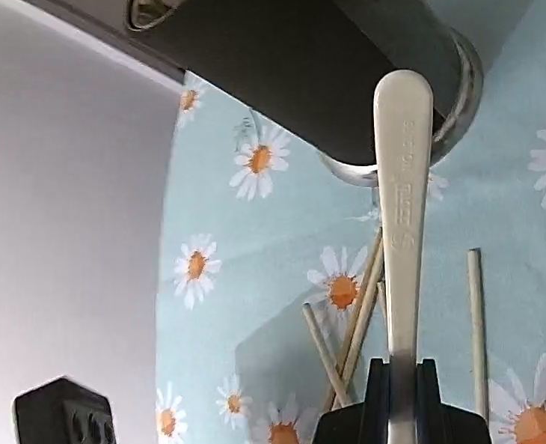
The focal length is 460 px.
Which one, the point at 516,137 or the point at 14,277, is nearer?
the point at 516,137

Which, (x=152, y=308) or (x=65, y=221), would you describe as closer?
(x=65, y=221)

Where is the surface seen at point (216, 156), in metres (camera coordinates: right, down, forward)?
(-0.050, -0.056, 0.396)

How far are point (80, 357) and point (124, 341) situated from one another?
0.614 feet

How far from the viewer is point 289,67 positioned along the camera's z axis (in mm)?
186

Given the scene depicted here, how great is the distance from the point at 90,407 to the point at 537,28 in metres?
0.325

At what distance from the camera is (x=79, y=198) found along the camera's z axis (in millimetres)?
1500

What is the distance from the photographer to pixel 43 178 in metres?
1.406

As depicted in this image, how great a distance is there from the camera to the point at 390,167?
0.396 feet

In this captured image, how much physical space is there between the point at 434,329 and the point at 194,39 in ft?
0.583

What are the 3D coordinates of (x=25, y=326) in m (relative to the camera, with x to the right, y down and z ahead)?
(-0.793, 0.289, 1.261)

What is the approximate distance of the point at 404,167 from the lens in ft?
0.393

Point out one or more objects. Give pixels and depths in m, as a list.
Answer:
- utensil holder [283,14]: 0.162 m
- white spoon [403,185]: 0.120 m

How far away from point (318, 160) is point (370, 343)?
12.9 centimetres

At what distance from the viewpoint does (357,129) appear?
9.08 inches

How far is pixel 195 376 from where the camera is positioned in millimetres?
343

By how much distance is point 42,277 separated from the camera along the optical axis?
1344mm

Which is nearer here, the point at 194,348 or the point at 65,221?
the point at 194,348
